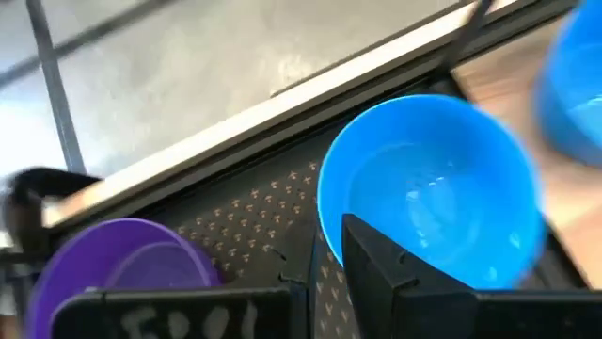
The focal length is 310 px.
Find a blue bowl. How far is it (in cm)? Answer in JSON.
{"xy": [427, 169], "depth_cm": 21.3}
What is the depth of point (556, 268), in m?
0.193
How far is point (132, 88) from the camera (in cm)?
124.1
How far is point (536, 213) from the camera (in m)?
0.161
